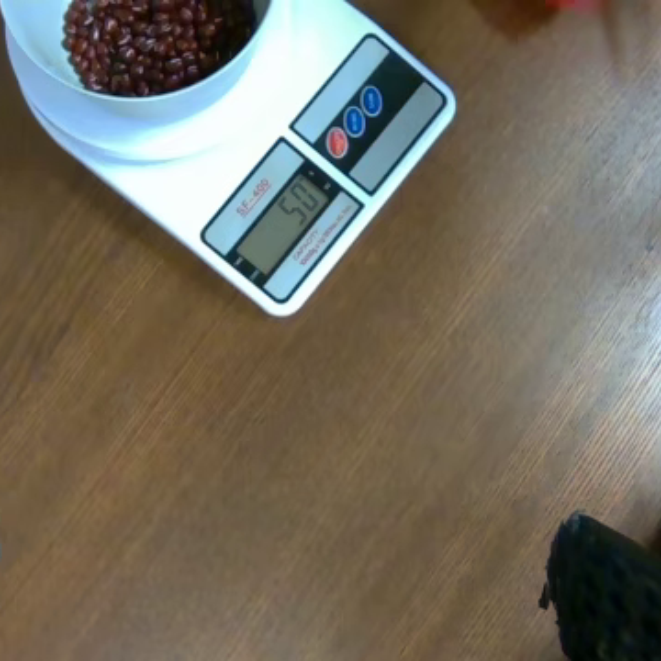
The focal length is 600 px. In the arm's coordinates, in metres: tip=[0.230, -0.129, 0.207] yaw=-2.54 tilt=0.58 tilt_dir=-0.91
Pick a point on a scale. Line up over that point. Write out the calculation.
Scale: pixel (267, 175)
Where the gripper would land: (294, 447)
Error right in the picture ≈ -0.016 m
Error up in the picture ≈ 0.138 m
Picture right, in the arm's axes = (cos(yaw), sin(yaw)) = (cos(-2.54), sin(-2.54)) = (-0.824, -0.566)
Picture up, in the arm's axes = (-sin(yaw), cos(yaw)) = (0.566, -0.824)
Move = error right · picture right + error up · picture up = -0.016 · (-0.824, -0.566) + 0.138 · (0.566, -0.824) = (0.091, -0.105) m
Target = tip + move = (0.230, -0.129) + (0.091, -0.105) = (0.321, -0.234) m
Length of the move = √(0.091² + (-0.105)²) = 0.139 m
Lined up to begin with (within 0.02 m)? 0.139 ≥ 0.02, so no
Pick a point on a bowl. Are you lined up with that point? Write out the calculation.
Bowl: pixel (168, 109)
Where the gripper would land: (294, 447)
Error right in the picture ≈ -0.056 m
Error up in the picture ≈ 0.149 m
Picture right, in the arm's axes = (cos(yaw), sin(yaw)) = (cos(-2.54), sin(-2.54)) = (-0.824, -0.566)
Picture up, in the arm's axes = (-sin(yaw), cos(yaw)) = (0.566, -0.824)
Move = error right · picture right + error up · picture up = -0.056 · (-0.824, -0.566) + 0.149 · (0.566, -0.824) = (0.130, -0.091) m
Target = tip + move = (0.230, -0.129) + (0.130, -0.091) = (0.360, -0.220) m
Length of the move = √(0.130² + (-0.091)²) = 0.159 m
Lined up (within 0.02 m)? 0.159 ≥ 0.02, so no
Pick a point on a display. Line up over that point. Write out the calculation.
Display: pixel (300, 204)
Where the gripper would land: (294, 447)
Error right in the picture ≈ 0.001 m
Error up in the picture ≈ 0.124 m
Picture right, in the arm's axes = (cos(yaw), sin(yaw)) = (cos(-2.54), sin(-2.54)) = (-0.824, -0.566)
Picture up, in the arm's axes = (-sin(yaw), cos(yaw)) = (0.566, -0.824)
Move = error right · picture right + error up · picture up = 0.001 · (-0.824, -0.566) + 0.124 · (0.566, -0.824) = (0.069, -0.103) m
Target = tip + move = (0.230, -0.129) + (0.069, -0.103) = (0.299, -0.232) m
Length of the move = √(0.069² + (-0.103)²) = 0.124 m
Lined up to begin with (within 0.02 m)? 0.124 ≥ 0.02, so no
